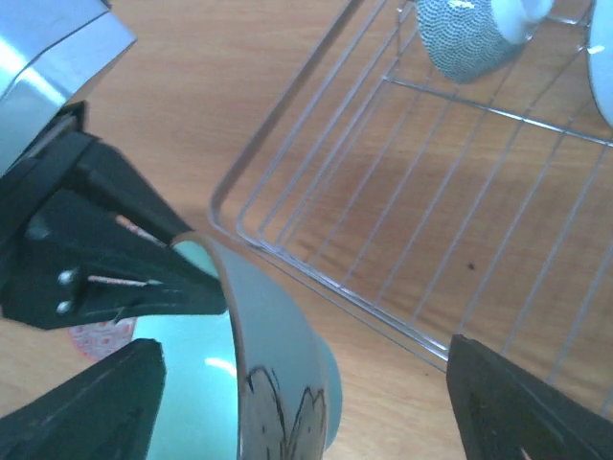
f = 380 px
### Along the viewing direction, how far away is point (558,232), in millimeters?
around 289 mm

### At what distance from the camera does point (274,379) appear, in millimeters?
around 94 mm

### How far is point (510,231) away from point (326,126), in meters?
around 0.200 m

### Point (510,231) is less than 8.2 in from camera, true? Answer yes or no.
no

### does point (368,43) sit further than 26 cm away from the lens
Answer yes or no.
yes

